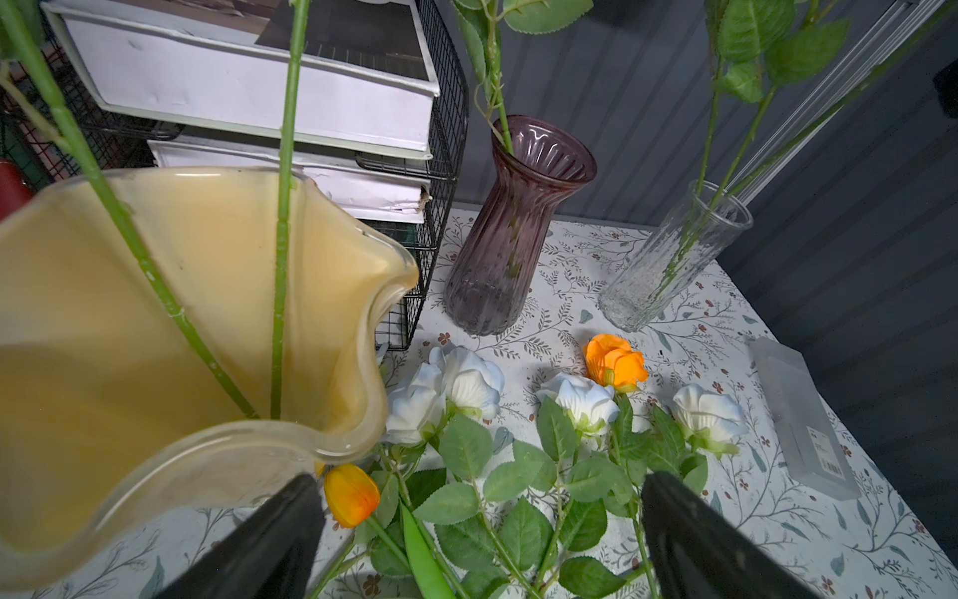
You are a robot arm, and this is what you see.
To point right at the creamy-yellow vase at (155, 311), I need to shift 0.15 m to the left and 0.01 m up.
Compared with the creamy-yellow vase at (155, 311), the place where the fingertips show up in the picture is lower.
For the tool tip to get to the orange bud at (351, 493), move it 0.10 m to the left, 0.15 m down and 0.10 m forward.
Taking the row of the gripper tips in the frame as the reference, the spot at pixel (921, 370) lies above it.
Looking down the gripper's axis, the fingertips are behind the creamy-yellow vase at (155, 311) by 0.07 m.
